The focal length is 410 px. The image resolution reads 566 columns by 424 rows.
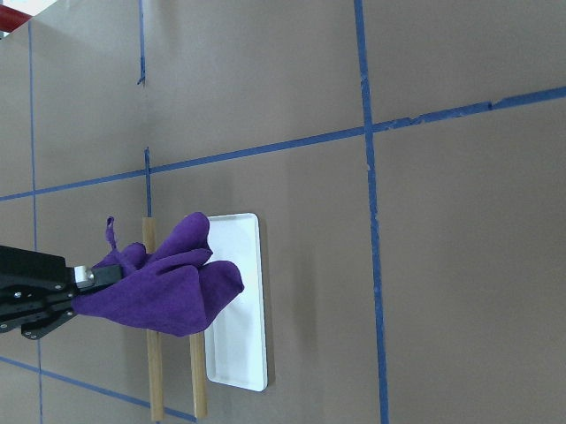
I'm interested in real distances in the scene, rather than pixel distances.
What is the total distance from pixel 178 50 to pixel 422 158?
43.8 cm

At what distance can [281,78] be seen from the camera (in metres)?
0.546

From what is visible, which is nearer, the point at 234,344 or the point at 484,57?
the point at 484,57

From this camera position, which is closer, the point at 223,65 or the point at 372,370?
the point at 372,370

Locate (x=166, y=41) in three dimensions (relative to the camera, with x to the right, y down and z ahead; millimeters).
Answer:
(-194, -281, 676)

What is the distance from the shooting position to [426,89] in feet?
1.438

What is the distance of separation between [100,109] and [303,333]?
57.7 cm

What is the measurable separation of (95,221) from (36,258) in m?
0.520

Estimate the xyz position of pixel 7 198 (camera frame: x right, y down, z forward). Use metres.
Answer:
(-0.688, -0.031, 1.014)

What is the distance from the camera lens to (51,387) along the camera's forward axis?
89.4 cm

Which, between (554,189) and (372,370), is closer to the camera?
(554,189)

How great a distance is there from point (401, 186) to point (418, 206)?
0.029 m

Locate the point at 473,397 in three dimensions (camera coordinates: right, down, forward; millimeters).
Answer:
(192, 190, 413)

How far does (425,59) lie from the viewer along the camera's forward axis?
0.439 m

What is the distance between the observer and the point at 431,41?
436 millimetres

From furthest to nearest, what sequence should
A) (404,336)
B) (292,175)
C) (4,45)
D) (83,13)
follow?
(4,45) → (83,13) → (292,175) → (404,336)

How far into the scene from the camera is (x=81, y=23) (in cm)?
82.1

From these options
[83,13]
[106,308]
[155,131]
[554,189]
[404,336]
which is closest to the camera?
[106,308]

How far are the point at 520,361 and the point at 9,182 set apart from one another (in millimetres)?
1119

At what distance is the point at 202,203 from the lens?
2.071 ft

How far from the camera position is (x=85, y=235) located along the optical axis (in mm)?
816

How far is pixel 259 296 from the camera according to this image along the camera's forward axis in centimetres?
56.4

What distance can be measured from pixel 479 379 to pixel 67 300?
0.393 metres
